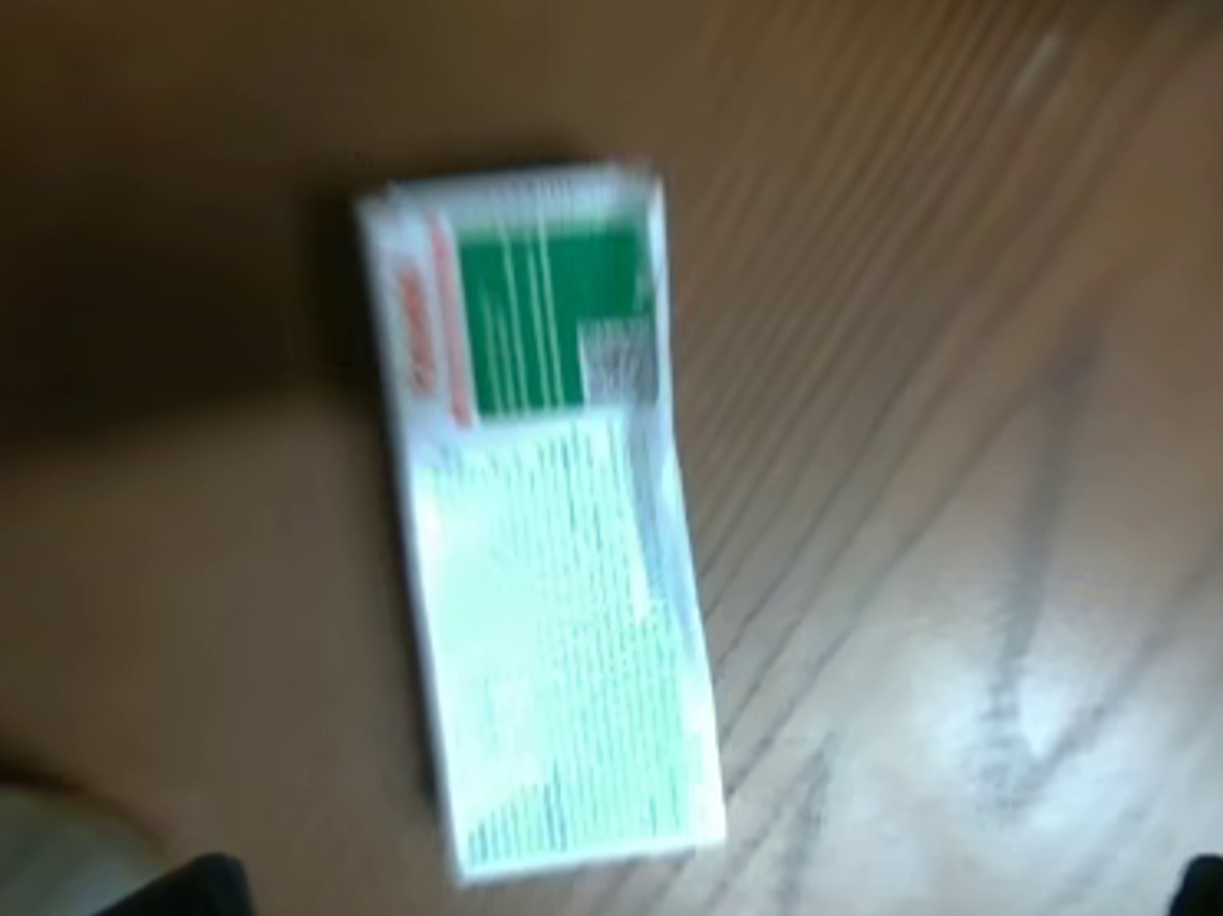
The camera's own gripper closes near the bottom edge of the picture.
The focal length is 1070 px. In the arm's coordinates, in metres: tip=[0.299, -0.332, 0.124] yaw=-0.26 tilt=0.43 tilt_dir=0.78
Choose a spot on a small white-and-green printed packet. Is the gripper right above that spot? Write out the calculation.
Small white-and-green printed packet: pixel (548, 518)
Going straight down, the gripper lands at: (572, 672)
Gap right in the picture ≈ -0.003 m
Gap up in the picture ≈ 0.028 m
Picture right, in the arm's axes = (cos(yaw), sin(yaw)) = (cos(-0.26), sin(-0.26)) = (0.966, -0.257)
Picture up, in the arm's axes = (-sin(yaw), cos(yaw)) = (0.257, 0.966)
Move = gap right × picture right + gap up × picture up = -0.003 × (0.966, -0.257) + 0.028 × (0.257, 0.966) = (0.004, 0.028) m
New position = tip + move = (0.299, -0.332) + (0.004, 0.028) = (0.303, -0.304) m
Length of the move = √(0.004² + 0.028²) = 0.028 m
Lined up (within 0.02 m)? 0.028 ≥ 0.02, so no
